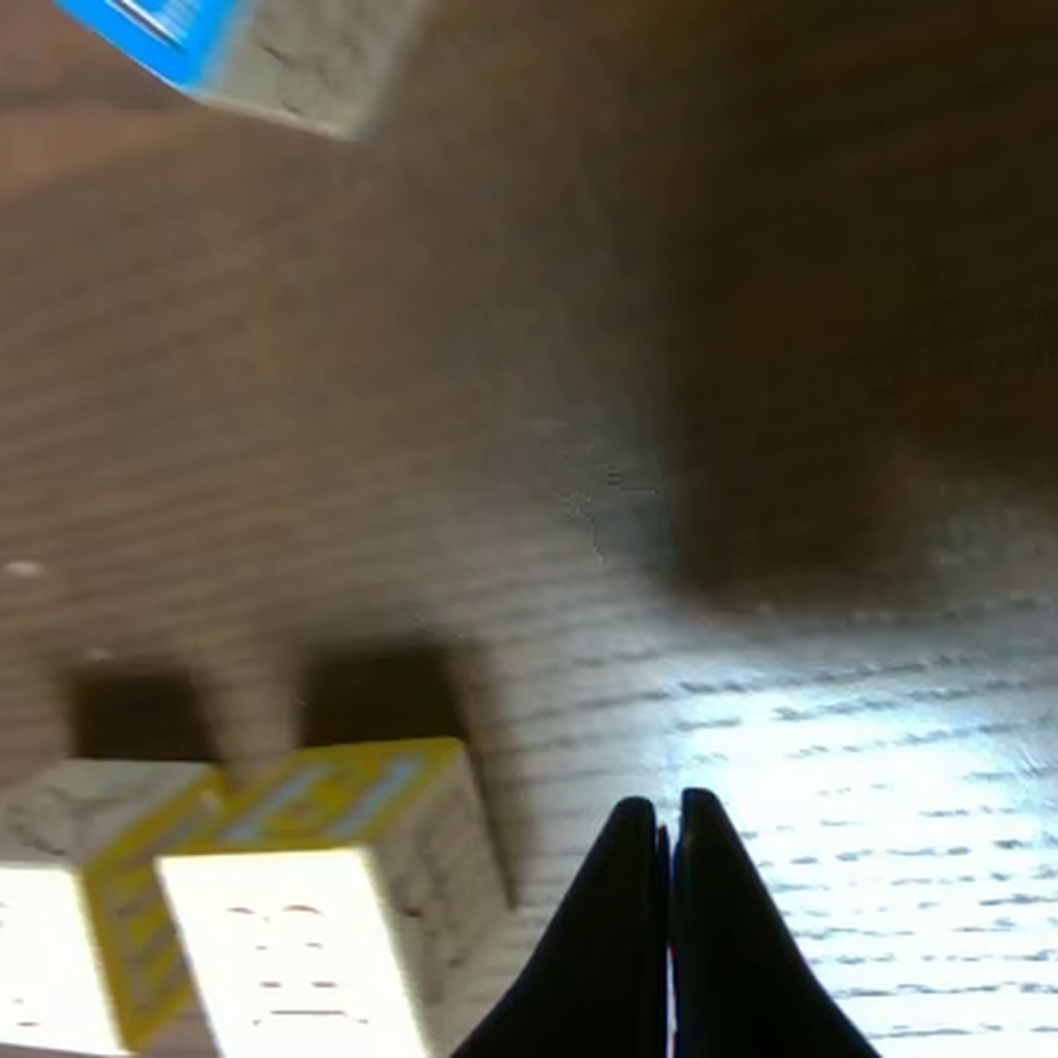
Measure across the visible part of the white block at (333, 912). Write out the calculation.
Actual span ≈ 4.0 cm
Edges: (189, 952), (498, 868)
Span in the image = √((498 - 189)² + (952 - 868)²) = 320 px
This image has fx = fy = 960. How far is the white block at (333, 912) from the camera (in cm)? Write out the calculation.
Depth = focal length × actual span / span in the image = 960 × 4.0 / 320 = 12.0 cm
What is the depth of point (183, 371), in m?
0.13
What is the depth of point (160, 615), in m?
0.14
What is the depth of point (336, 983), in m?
0.12
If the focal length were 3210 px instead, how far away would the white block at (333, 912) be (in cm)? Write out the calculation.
Depth = focal length × actual span / span in the image = 3210 × 4.0 / 320 = 40.1 cm
